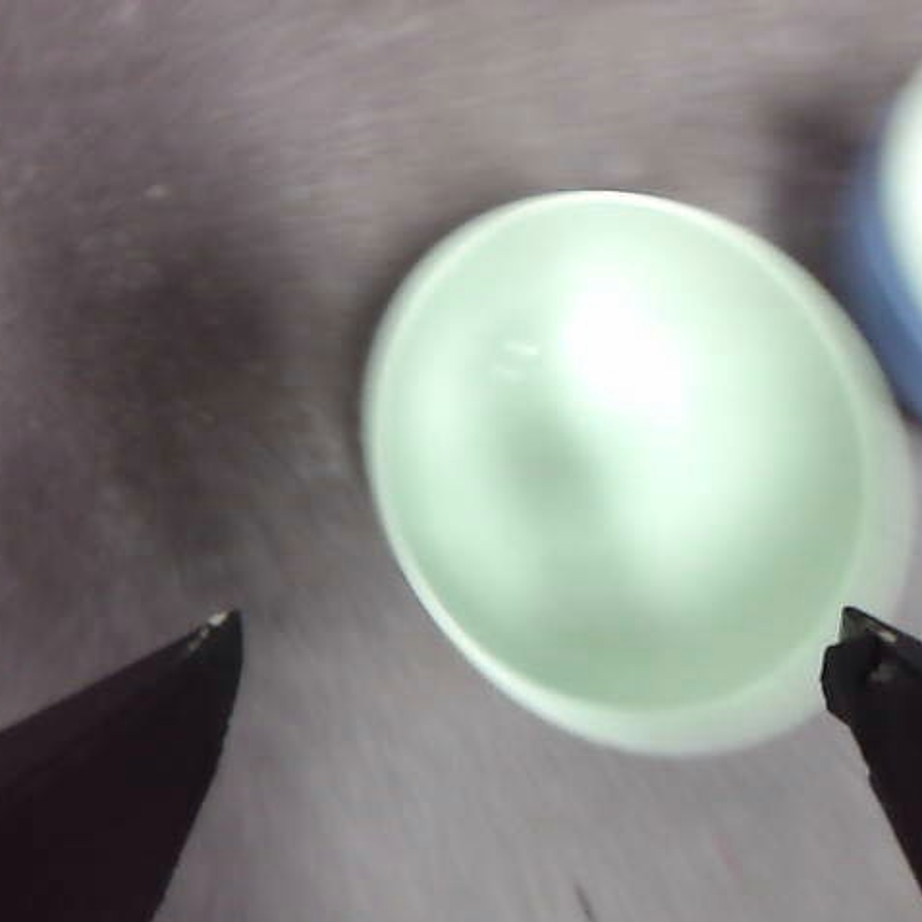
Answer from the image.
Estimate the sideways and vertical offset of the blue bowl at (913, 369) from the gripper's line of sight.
11.5 centimeters right; 0.4 centimeters up

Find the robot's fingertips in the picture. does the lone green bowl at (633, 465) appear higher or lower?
higher

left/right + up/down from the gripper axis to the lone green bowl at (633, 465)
2.8 centimeters right; 2.2 centimeters down

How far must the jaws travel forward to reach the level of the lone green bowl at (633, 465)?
13.5 centimeters

